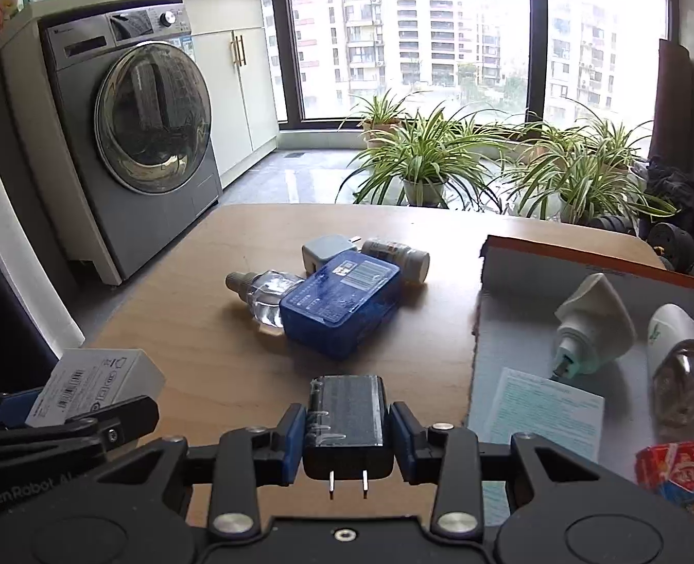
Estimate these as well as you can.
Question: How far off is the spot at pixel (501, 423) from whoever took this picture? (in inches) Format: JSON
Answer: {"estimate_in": 7.1}

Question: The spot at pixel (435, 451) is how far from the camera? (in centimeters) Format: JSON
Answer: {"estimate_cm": 9.0}

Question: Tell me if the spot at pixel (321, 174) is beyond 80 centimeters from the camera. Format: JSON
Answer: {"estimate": true}

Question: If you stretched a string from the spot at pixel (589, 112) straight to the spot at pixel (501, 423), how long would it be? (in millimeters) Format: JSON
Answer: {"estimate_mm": 1805}

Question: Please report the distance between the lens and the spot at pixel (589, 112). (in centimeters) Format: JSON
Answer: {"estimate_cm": 138.4}

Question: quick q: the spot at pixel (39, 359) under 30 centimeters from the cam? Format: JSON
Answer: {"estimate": false}

